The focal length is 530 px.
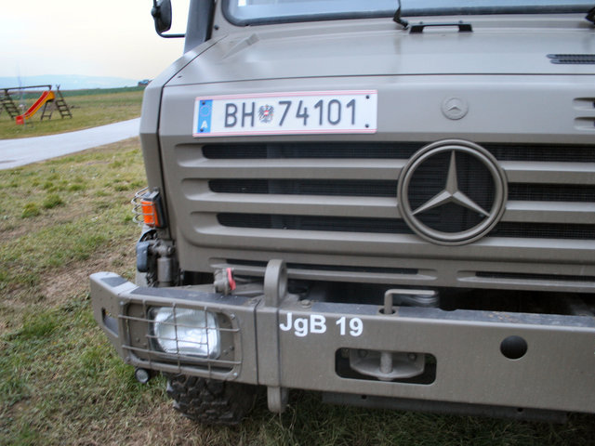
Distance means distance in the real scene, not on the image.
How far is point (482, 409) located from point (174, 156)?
1492mm

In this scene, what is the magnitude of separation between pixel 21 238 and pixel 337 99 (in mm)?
4816

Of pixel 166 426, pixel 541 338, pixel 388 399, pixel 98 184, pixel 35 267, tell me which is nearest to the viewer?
pixel 541 338

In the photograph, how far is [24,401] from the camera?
9.52 ft

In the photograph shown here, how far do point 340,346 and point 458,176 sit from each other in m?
0.72

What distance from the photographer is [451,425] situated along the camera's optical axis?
2.65 m

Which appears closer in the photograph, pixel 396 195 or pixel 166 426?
pixel 396 195

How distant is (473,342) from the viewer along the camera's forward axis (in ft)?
5.69

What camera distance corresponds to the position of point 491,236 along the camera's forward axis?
189 cm

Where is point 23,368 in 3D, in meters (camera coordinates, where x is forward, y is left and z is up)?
(3.18, 1.67, -0.89)

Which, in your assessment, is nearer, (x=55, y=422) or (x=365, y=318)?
(x=365, y=318)

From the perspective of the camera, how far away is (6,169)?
34.3 ft

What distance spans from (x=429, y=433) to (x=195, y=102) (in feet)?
6.20

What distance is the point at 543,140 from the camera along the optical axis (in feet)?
5.72

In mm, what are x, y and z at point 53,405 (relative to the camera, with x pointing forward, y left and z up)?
(2842, 1325, -992)

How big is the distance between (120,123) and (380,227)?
21637 mm

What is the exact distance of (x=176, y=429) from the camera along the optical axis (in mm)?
2666

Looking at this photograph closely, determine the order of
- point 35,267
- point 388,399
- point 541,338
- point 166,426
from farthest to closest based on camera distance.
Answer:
point 35,267 → point 166,426 → point 388,399 → point 541,338

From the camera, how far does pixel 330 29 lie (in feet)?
8.40

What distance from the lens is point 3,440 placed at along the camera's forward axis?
102 inches

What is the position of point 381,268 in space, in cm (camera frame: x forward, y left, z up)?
(207, -33, -18)

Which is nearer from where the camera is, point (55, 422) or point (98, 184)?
point (55, 422)

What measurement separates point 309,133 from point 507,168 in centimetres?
68
